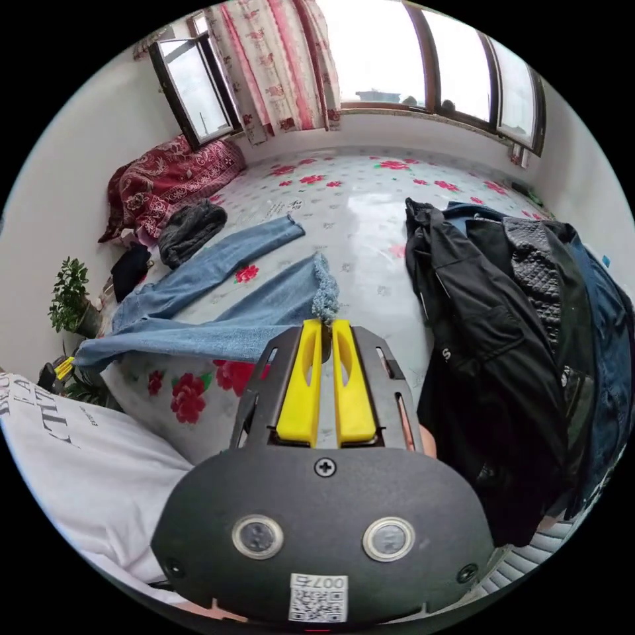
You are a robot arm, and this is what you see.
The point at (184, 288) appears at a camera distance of 69.5cm.
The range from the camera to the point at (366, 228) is 68.4cm.
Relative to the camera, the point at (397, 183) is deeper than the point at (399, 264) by 31.6cm.
